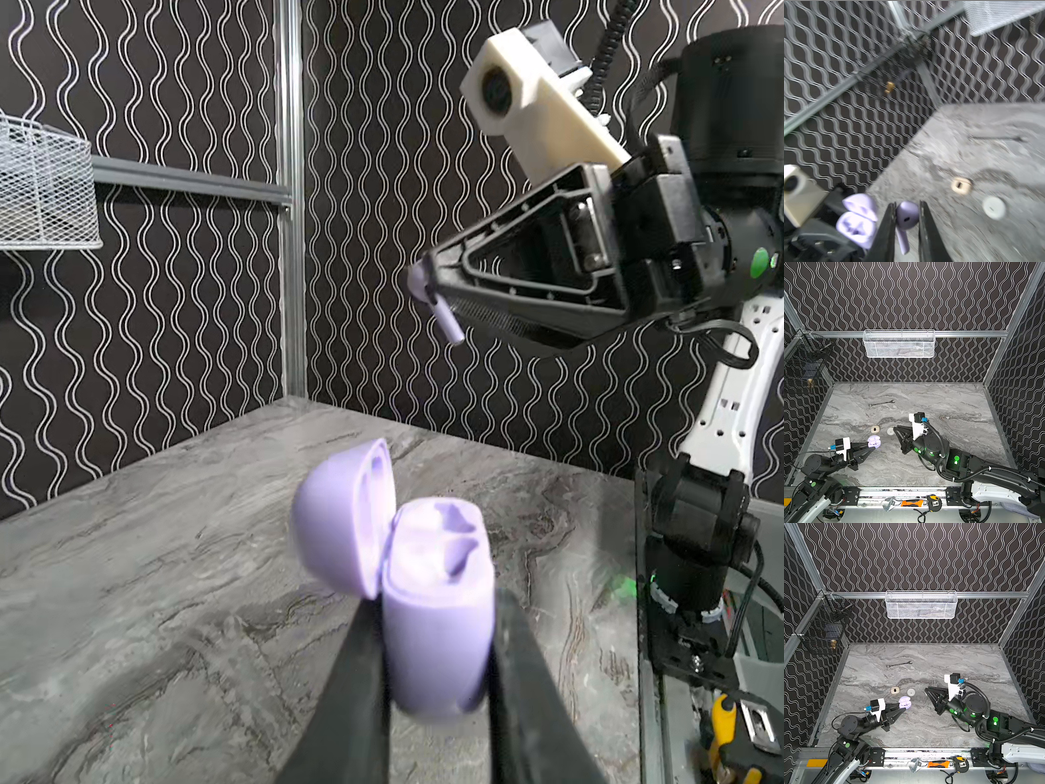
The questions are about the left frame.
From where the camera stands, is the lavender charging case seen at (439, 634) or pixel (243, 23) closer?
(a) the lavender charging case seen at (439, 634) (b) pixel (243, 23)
(a) the lavender charging case seen at (439, 634)
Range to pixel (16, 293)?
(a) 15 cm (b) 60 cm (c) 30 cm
(b) 60 cm
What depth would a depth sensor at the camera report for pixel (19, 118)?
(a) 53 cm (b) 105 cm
(a) 53 cm
